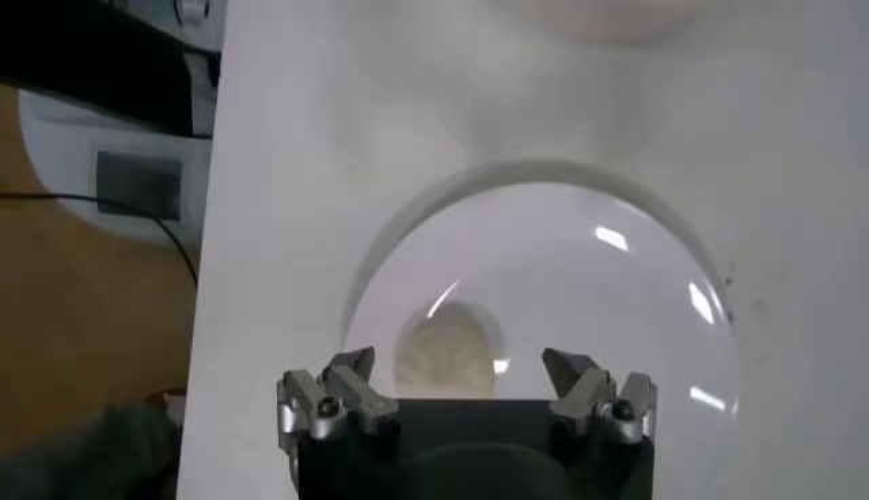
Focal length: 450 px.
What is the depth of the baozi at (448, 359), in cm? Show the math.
True size ≈ 7.9 cm
Opposite edges: (395, 359), (493, 359)
Size in the image = 493 − 395 = 98 px
Depth = focal length × true size ÷ size in the image = 450 × 7.9 ÷ 98 = 36.3 cm
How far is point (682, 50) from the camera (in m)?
0.374
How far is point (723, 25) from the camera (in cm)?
37.4
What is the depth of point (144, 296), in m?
1.110
